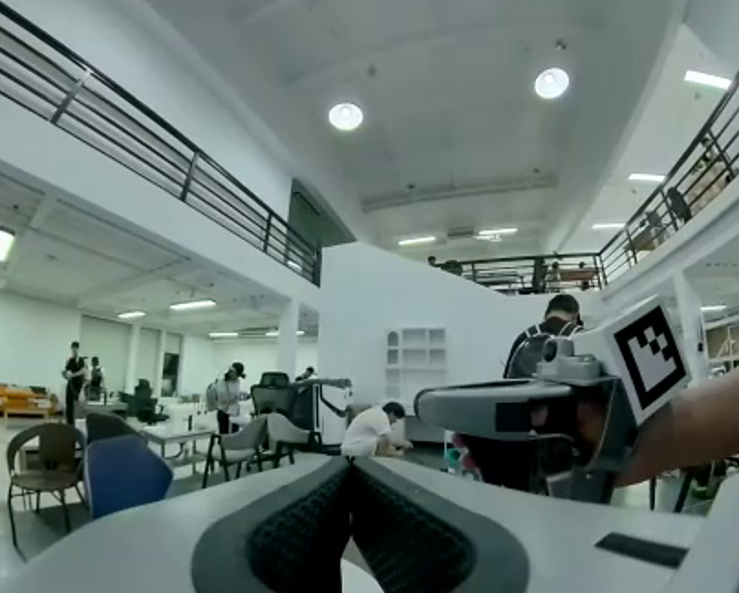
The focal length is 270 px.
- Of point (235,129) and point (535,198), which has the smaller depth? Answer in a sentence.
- Between point (235,129) and point (535,198), the one closer to the camera is point (235,129).
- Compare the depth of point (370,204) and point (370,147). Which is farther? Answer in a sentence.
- Of point (370,204) and point (370,147), the camera is farther from point (370,204).
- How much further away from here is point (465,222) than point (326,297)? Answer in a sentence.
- From the viewpoint, point (465,222) is farther than point (326,297) by approximately 393 centimeters.
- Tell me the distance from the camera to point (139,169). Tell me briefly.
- The camera's distance to point (139,169) comes out to 241 centimeters.
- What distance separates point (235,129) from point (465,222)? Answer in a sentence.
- The real-world distance between point (235,129) and point (465,222) is approximately 793 centimeters.
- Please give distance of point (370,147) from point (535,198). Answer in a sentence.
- The segment joining point (370,147) and point (535,198) has a length of 557 centimeters.
